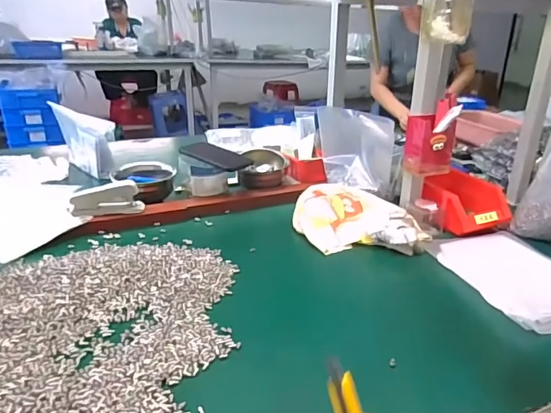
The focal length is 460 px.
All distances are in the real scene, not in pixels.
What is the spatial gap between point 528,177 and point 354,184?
0.396 metres

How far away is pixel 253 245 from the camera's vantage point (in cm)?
83.0

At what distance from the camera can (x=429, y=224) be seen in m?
0.874

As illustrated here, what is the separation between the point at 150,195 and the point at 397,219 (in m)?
0.499

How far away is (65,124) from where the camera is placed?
114.3 cm

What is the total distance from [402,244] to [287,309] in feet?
0.797

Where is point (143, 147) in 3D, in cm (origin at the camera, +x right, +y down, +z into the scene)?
(-36.3, -16.6, 132.7)

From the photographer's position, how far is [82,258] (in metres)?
0.752

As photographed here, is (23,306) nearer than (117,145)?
Yes

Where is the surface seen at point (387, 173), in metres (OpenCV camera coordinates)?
(0.223, -0.064, 0.873)

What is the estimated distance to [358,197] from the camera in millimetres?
884

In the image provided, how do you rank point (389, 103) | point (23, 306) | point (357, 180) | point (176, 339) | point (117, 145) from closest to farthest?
point (176, 339)
point (23, 306)
point (357, 180)
point (117, 145)
point (389, 103)

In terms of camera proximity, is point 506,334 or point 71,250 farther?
point 71,250

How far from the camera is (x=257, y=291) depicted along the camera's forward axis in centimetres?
67.6

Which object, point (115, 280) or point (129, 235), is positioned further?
point (129, 235)

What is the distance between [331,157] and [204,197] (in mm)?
279

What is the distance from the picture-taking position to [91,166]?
3.714ft

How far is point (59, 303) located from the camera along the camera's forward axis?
2.131 ft

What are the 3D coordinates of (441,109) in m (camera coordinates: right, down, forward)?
(0.299, -0.173, 0.791)

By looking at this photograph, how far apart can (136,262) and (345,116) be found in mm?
482

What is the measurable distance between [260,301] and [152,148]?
82.8 centimetres

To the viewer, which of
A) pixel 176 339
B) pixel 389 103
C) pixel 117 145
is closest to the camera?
pixel 176 339

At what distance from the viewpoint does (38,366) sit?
54.1 centimetres
